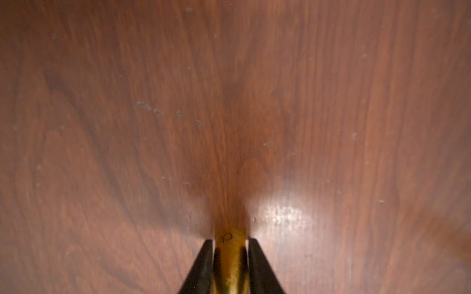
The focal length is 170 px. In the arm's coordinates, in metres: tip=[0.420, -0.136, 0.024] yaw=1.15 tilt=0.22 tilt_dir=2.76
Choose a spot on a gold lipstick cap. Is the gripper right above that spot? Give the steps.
Gold lipstick cap: pixel (231, 254)
Going straight down, the gripper lands at: (232, 244)
Offset right in the picture ≈ 0.000 m
Offset up in the picture ≈ 0.007 m, ignoring height (the point only appears below the landing spot because of the viewpoint)
Picture right, in the arm's axes = (cos(yaw), sin(yaw)) = (cos(1.15), sin(1.15)) = (0.408, 0.913)
Picture up, in the arm's axes = (-sin(yaw), cos(yaw)) = (-0.913, 0.408)
Move = offset right × picture right + offset up × picture up = 0.000 × (0.408, 0.913) + 0.007 × (-0.913, 0.408) = (-0.006, 0.003) m
Target = tip + move = (0.420, -0.136) + (-0.006, 0.003) = (0.414, -0.133) m
Distance to move = √((-0.006)² + 0.003²) = 0.007 m
Lined up (within 0.02 m)? 0.007 < 0.02, so yes
